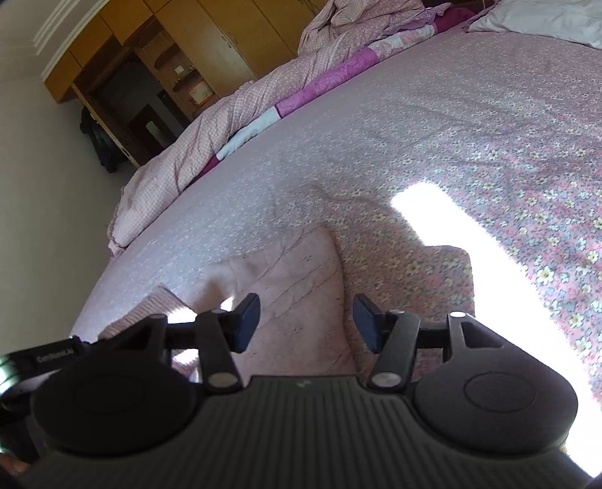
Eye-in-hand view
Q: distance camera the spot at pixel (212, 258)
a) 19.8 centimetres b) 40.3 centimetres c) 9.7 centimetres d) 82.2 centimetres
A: b)
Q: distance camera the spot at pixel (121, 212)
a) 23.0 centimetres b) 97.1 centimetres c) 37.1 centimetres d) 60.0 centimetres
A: b)
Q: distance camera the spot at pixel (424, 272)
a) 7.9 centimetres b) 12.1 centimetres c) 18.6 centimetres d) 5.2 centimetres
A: c)
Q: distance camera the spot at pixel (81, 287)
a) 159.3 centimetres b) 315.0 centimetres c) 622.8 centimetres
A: a)
